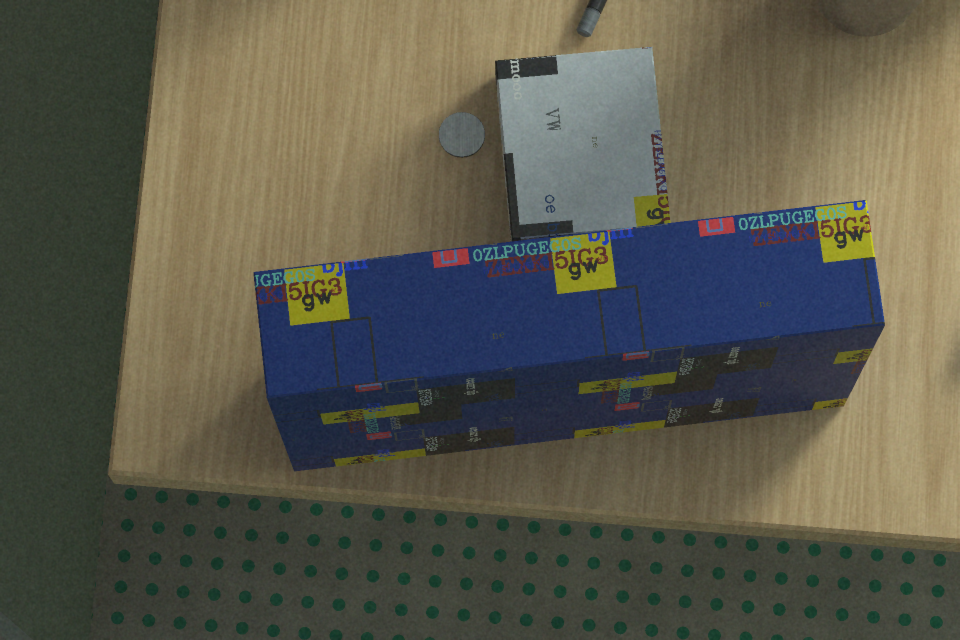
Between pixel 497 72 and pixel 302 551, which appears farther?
pixel 302 551

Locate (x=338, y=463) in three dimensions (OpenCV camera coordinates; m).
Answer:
(-0.066, 0.067, 1.568)

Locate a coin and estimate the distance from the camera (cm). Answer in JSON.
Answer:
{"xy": [461, 134], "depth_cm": 160.8}

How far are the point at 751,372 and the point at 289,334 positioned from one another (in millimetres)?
210

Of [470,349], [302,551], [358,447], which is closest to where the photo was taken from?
[470,349]

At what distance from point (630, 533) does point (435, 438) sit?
0.972 meters

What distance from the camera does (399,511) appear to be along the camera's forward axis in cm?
249.8

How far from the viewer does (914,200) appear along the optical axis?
1.601 meters

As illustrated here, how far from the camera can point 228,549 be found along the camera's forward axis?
2.493 meters

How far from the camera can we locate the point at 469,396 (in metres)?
1.448

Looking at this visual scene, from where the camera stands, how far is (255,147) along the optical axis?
161.0 cm

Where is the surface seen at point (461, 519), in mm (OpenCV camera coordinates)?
(-14, 148, 2496)

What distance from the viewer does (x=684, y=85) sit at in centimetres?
161.4

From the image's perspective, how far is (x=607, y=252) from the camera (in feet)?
4.629

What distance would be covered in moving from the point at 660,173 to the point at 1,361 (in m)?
0.569

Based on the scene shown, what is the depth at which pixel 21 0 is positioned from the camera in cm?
196.9

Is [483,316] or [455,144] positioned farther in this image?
[455,144]

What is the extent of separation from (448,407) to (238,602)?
104.6 cm
